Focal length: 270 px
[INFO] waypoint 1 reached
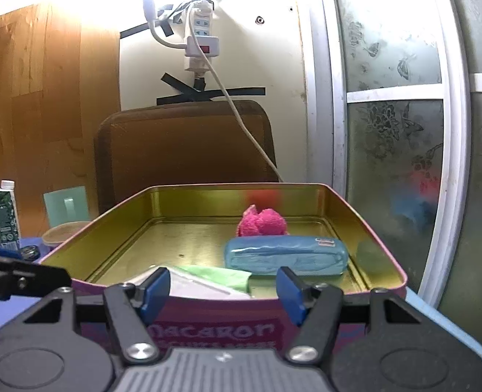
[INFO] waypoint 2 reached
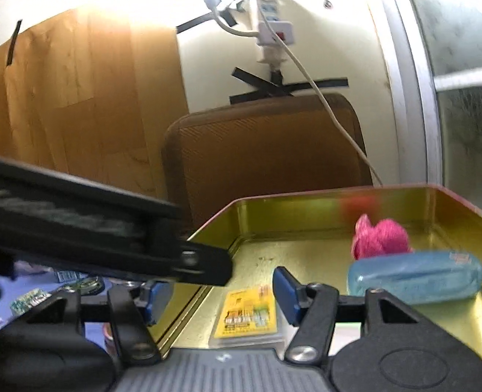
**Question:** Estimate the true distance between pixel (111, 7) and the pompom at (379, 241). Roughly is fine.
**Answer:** Around 61 cm.

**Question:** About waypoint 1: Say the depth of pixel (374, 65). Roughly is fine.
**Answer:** Around 43 cm.

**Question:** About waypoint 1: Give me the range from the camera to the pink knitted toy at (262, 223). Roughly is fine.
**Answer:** Around 35 cm.

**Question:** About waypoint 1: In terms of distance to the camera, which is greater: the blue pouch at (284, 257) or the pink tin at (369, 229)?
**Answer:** The blue pouch.

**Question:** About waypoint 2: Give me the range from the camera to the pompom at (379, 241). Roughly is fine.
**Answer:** Around 26 cm.

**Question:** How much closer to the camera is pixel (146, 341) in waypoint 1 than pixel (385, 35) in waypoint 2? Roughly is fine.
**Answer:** 38 cm.

